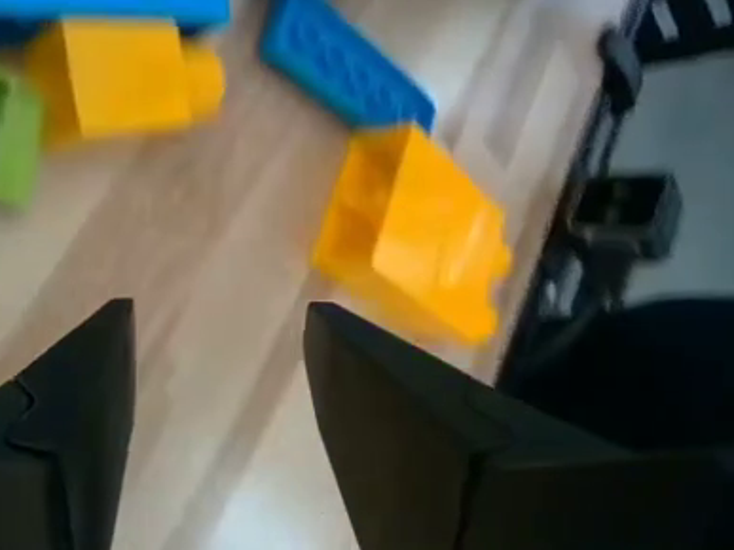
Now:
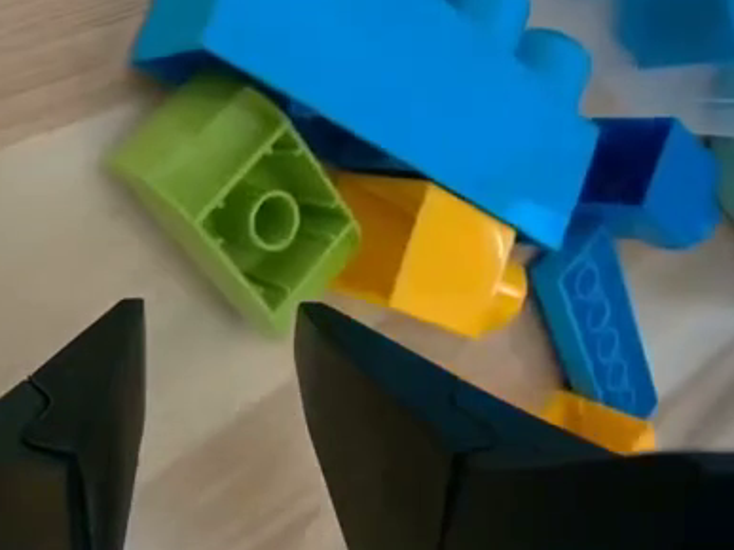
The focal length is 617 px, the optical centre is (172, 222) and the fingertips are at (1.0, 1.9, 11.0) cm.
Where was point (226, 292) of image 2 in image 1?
out of view
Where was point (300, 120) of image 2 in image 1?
out of view
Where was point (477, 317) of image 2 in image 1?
[184, 108]
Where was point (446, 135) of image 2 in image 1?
out of view
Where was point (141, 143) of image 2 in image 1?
out of view
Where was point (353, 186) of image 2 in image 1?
[33, 53]
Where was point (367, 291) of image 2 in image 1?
[69, 134]
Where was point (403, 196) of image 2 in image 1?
[55, 43]
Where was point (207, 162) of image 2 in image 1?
out of view
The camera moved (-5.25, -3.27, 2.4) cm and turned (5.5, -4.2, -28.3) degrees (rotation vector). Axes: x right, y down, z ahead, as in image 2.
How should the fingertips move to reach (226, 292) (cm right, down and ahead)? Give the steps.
Match in image 1: out of view, so can't triangulate
Depth: about 14.5 cm
Right of the camera = (x - centre x) * depth / focal length = (226 - 172) * 14.5 / 617 = 1.3 cm
Down from the camera = (y - centre y) * depth / focal length = (292 - 222) * 14.5 / 617 = 1.6 cm
Offset = (right, down, depth) - fingertips = (1.3, 1.6, 14.5) - (1.0, 1.9, 11.0) = (0.3, -0.3, 3.5) cm
Between the fingers? no
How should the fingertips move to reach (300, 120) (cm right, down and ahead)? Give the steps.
Match in image 1: out of view, so can't triangulate
Depth: about 14.6 cm
Right of the camera = (x - centre x) * depth / focal length = (300 - 172) * 14.6 / 617 = 3.0 cm
Down from the camera = (y - centre y) * depth / focal length = (120 - 222) * 14.6 / 617 = -2.4 cm
Offset = (right, down, depth) - fingertips = (3.0, -2.4, 14.6) - (1.0, 1.9, 11.0) = (2.0, -4.3, 3.6) cm
Between the fingers? no
